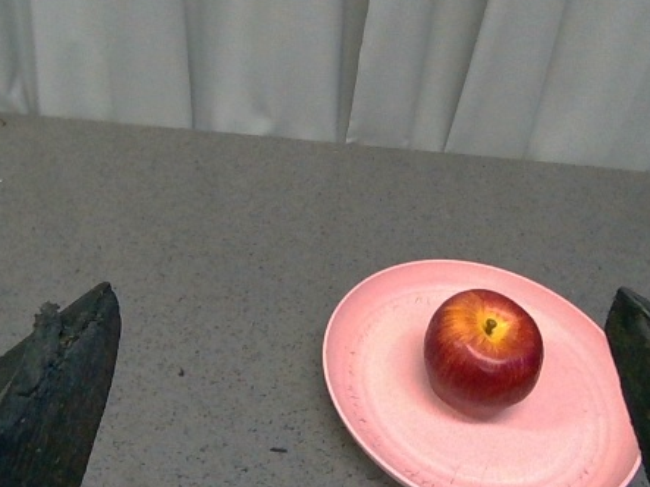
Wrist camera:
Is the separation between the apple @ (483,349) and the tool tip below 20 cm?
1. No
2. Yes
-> 1
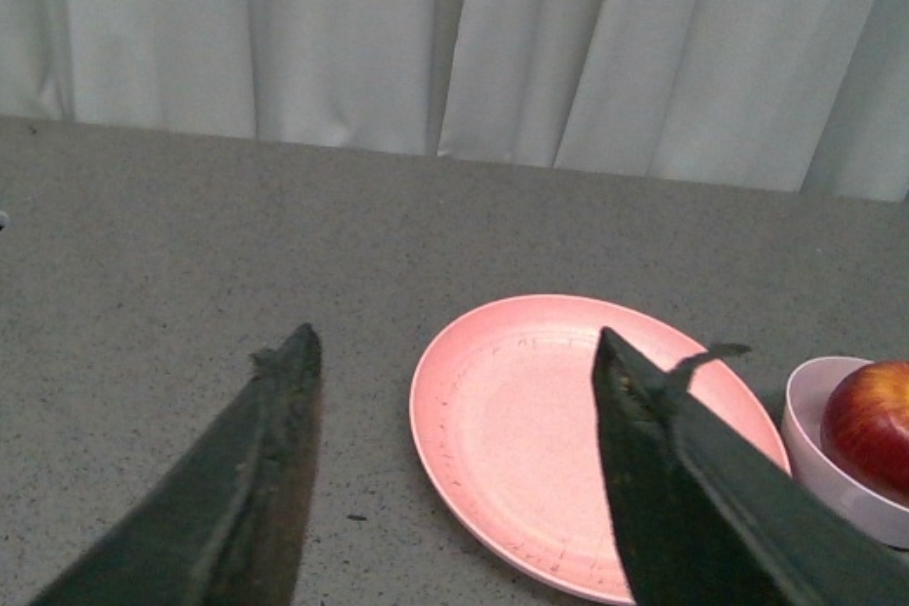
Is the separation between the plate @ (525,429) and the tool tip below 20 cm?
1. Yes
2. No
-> 2
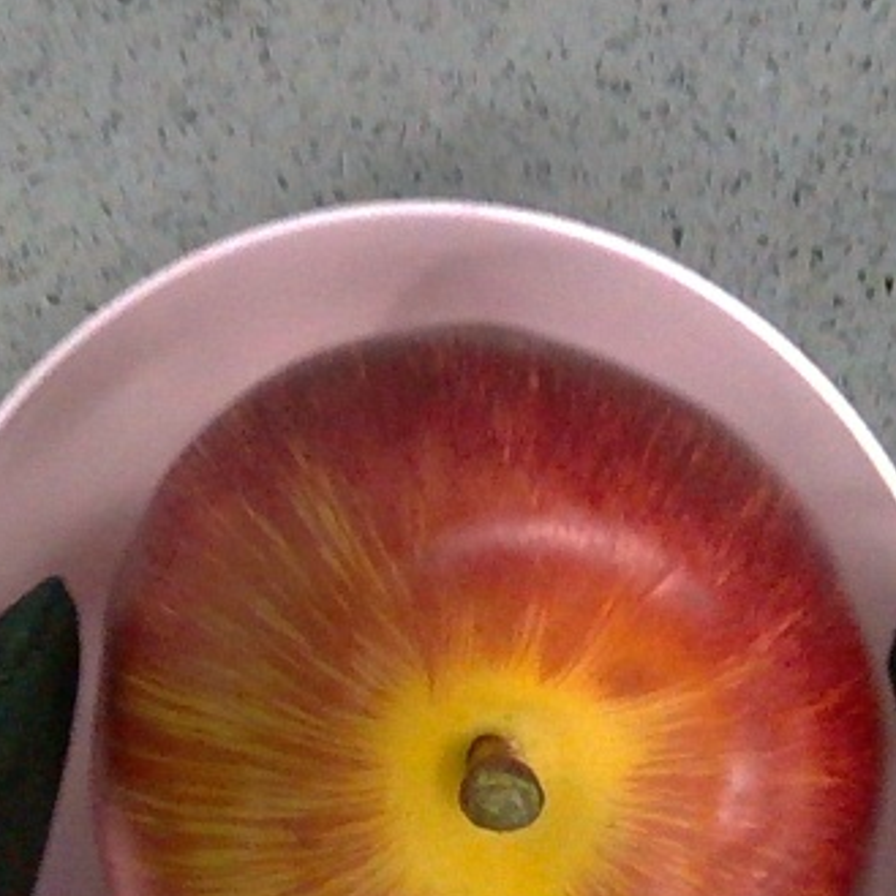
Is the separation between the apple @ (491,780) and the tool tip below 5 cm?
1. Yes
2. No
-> 1
